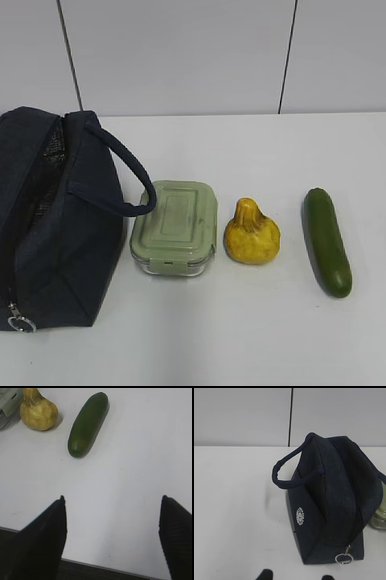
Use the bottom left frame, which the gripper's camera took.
[INFO] the cucumber @ column 87, row 424 side-to-side offset from the gripper axis (cm; count right as positive): -4.4
[INFO] TCP approach offset of the cucumber @ column 87, row 424 (cm): 31.5
